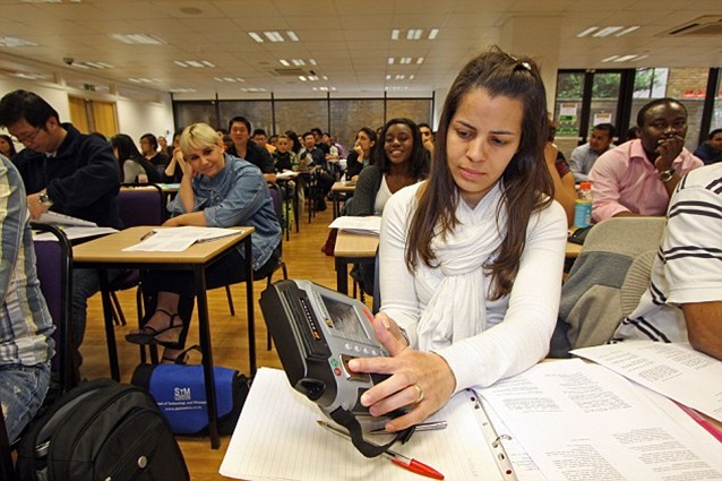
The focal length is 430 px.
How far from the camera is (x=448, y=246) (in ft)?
3.15

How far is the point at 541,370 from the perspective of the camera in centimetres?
71

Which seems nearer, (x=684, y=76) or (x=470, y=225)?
(x=470, y=225)

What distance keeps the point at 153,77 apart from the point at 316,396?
41.3 ft

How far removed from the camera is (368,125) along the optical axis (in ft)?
48.5

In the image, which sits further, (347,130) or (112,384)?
(347,130)

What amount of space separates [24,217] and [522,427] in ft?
3.83

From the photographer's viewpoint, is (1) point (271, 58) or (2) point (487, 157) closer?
(2) point (487, 157)

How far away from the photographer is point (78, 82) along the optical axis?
10.3 m

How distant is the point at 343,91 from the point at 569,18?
340 inches

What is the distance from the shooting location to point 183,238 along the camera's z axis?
5.93 ft

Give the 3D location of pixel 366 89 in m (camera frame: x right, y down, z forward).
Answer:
(0.16, -4.75, 13.70)

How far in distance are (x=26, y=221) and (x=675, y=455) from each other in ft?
4.42

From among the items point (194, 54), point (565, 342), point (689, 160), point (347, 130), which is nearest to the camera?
point (565, 342)

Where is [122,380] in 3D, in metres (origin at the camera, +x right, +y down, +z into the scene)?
(-1.16, 0.69, 2.12)

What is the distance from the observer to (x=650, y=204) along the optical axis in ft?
7.32

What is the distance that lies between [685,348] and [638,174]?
69.4 inches

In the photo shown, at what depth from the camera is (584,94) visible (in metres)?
10.1

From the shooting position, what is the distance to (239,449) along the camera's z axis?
0.52m

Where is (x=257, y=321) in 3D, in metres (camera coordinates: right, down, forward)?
(-0.68, 0.53, 2.85)

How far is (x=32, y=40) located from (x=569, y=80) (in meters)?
10.7

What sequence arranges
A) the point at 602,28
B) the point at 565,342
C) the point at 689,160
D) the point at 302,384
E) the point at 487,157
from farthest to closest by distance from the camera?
1. the point at 602,28
2. the point at 689,160
3. the point at 565,342
4. the point at 487,157
5. the point at 302,384

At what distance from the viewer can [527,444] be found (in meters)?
0.52
